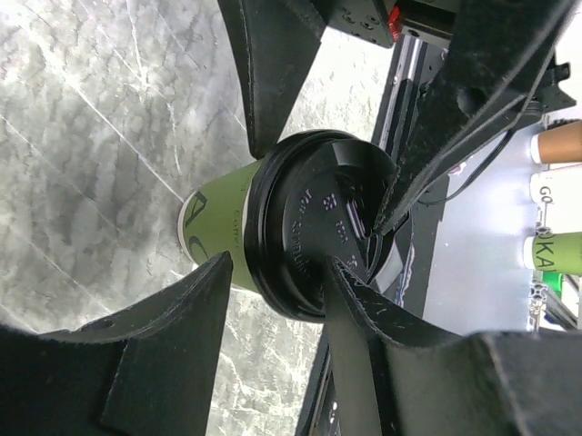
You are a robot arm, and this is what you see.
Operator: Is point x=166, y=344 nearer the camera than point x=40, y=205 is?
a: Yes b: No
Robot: a
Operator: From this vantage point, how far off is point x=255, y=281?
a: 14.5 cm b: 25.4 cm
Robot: a
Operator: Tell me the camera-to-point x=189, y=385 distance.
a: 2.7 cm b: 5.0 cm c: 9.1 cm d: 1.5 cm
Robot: c
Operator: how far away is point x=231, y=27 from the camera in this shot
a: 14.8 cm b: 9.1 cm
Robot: a
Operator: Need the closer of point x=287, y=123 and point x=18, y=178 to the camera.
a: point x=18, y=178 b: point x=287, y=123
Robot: a
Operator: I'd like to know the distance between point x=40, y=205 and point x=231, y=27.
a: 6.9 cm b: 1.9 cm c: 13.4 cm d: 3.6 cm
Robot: c
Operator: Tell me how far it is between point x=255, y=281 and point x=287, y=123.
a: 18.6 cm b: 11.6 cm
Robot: a
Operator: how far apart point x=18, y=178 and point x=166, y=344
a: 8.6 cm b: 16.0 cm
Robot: b
